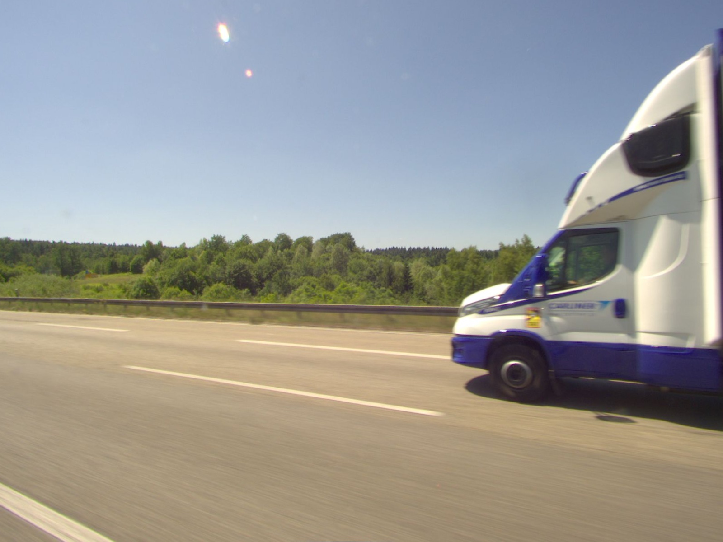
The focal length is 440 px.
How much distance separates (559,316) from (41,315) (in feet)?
84.2

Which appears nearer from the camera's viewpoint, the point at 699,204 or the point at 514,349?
the point at 699,204

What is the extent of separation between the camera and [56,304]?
2605 centimetres

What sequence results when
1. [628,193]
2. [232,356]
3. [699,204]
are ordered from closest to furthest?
[699,204], [628,193], [232,356]

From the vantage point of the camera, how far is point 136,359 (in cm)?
876

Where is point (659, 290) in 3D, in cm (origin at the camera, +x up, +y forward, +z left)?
(-21, 501, -325)

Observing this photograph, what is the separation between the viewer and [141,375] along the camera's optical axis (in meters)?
7.25

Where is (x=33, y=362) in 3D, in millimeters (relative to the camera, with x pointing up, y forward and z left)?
(-1724, 8442, 6482)

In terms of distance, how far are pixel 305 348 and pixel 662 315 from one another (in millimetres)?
7200

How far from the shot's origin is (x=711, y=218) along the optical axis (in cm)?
483

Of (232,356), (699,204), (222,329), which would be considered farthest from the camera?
(222,329)

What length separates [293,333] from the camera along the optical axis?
45.8ft

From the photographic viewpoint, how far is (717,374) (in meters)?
4.69

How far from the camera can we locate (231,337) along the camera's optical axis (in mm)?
12610

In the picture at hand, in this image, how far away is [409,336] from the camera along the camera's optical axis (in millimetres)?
13103

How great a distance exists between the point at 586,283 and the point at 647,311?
0.66 metres

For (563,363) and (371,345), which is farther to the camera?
(371,345)

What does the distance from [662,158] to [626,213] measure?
2.13 feet

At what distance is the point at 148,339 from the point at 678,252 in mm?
11784

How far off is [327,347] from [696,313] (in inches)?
292

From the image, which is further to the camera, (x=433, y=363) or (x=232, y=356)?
(x=232, y=356)

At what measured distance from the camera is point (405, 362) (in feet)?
28.1

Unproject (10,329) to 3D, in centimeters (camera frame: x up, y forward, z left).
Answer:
(-193, 1475, 1216)
